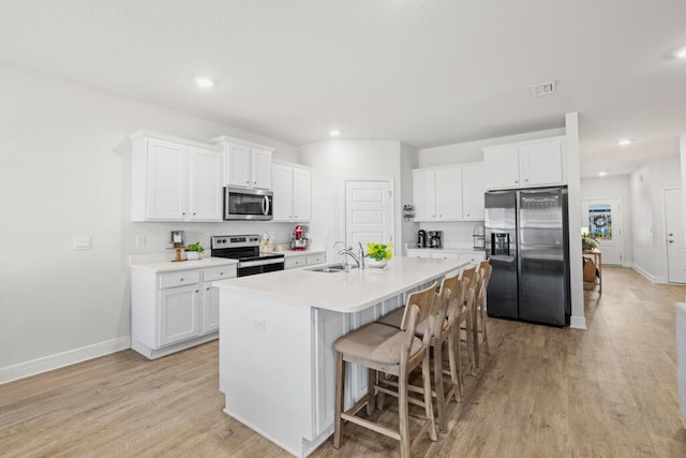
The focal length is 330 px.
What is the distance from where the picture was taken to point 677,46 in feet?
8.67

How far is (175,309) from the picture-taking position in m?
3.30

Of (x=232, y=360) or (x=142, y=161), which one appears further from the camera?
(x=142, y=161)

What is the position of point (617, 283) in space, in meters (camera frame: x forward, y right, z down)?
(6.86, 5.66, 1.13)

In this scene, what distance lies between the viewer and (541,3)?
6.95 ft

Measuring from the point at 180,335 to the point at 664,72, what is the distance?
17.2ft

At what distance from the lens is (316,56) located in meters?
2.76

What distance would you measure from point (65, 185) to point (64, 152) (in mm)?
303

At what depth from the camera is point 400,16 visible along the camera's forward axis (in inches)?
88.2

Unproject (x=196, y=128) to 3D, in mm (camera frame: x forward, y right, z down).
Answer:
(4184, -1838, -1266)

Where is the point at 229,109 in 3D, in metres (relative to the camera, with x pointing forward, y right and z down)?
(3.94, -1.34, -1.41)

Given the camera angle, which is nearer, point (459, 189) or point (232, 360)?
point (232, 360)

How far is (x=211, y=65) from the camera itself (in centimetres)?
288

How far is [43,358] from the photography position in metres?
2.99

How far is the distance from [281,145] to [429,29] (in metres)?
3.44

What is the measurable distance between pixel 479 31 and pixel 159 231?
368 cm

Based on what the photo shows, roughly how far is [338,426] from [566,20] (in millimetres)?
3022

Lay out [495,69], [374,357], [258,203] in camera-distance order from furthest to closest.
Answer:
[258,203], [495,69], [374,357]

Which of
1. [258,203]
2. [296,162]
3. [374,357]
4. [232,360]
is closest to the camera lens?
[374,357]

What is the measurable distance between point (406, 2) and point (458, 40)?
2.07 feet

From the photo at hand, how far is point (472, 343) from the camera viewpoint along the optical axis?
292 centimetres

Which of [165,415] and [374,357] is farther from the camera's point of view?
[165,415]

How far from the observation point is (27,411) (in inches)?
92.0
